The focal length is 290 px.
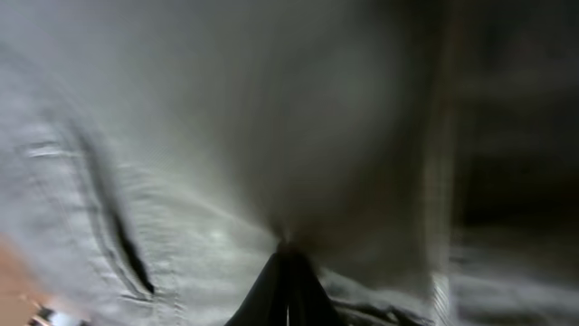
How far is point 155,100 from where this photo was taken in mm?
95

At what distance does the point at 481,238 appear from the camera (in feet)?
0.262

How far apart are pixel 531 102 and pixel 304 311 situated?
0.061 meters

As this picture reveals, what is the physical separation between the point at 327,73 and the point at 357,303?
0.096m

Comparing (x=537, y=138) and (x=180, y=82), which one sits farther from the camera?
(x=180, y=82)

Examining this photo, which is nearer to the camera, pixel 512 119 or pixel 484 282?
pixel 512 119

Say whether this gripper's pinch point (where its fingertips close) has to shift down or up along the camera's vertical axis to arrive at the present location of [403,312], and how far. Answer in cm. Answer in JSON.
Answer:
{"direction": "down", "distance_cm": 2.3}

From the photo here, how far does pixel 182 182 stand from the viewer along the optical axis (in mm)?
117

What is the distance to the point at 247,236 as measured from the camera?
0.121 metres

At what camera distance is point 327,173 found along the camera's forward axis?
0.086 meters

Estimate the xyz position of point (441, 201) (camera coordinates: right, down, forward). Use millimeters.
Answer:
(41, 11, 78)

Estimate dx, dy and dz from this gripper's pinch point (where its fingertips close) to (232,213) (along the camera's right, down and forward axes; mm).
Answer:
(-21, -15, 21)

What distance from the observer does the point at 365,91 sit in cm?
6.8

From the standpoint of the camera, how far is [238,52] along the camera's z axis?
0.074 meters

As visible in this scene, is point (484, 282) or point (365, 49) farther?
point (484, 282)

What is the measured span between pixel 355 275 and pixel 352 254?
0.039 ft

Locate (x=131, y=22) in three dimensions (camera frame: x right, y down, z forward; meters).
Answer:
(-0.043, -0.038, 0.080)

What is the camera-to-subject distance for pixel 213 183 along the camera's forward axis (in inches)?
4.31

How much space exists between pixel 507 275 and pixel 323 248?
0.056 meters

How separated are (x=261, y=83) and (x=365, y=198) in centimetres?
4.4

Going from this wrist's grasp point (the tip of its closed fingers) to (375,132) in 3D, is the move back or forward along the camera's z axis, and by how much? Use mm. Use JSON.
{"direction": "back", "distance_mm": 21}

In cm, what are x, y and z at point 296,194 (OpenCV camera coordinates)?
(0.3, 1.1, 9.6)

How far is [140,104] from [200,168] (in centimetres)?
3.0

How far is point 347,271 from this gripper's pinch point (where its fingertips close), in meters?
0.028

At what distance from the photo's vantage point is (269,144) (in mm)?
88
